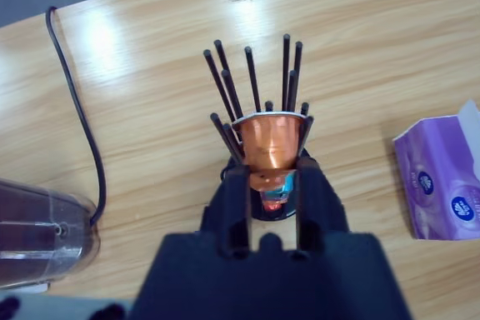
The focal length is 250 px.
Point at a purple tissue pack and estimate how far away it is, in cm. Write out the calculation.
Location: (462, 177)
Edges: (452, 116), (478, 238)
Span in pixels = sqrt((478 - 452)**2 + (238 - 116)**2) = 125 px
Physical span ~ 11.8 cm
Distance from the camera = focal length * physical span / span in pixels = 250 * 11.8 / 125 = 23.6 cm
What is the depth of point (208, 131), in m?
0.322
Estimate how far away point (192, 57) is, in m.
0.349
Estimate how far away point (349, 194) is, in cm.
29.9
